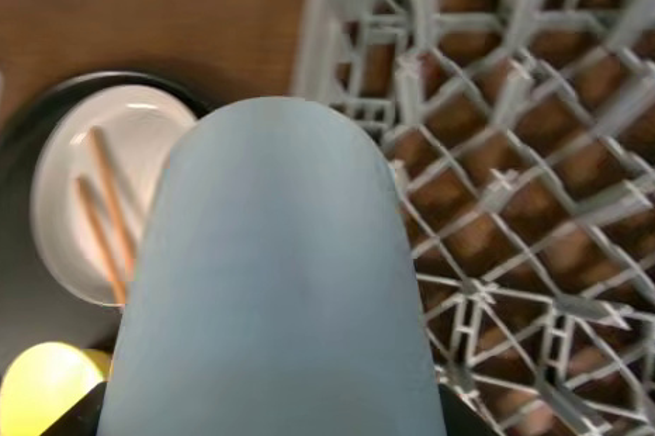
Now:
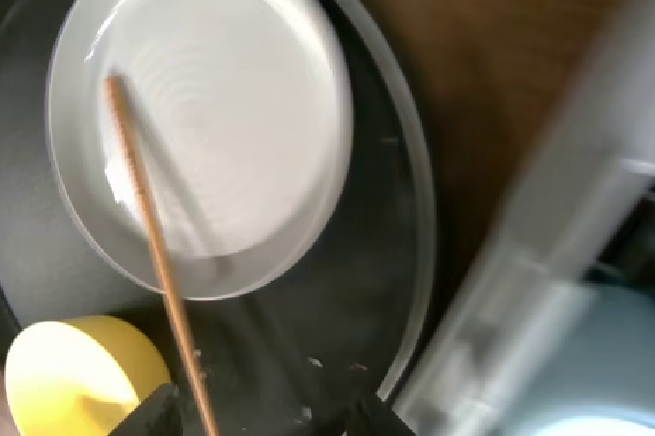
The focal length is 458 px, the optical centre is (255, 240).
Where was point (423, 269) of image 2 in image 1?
hidden
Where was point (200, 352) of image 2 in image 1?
hidden
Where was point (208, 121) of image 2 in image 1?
[140, 190]
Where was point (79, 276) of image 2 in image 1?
[58, 330]
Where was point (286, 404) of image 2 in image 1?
hidden
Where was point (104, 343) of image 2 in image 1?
[78, 351]
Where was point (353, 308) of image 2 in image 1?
hidden
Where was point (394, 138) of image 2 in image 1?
hidden
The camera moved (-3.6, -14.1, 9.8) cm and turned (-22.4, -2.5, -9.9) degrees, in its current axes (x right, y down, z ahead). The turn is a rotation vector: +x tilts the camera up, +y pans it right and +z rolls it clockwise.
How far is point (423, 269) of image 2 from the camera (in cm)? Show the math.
Match in image 1: hidden, so can't triangulate
Estimated depth ~ 20.7 cm
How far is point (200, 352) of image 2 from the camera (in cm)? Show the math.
Match in image 1: hidden, so can't triangulate
Estimated depth ~ 29.4 cm
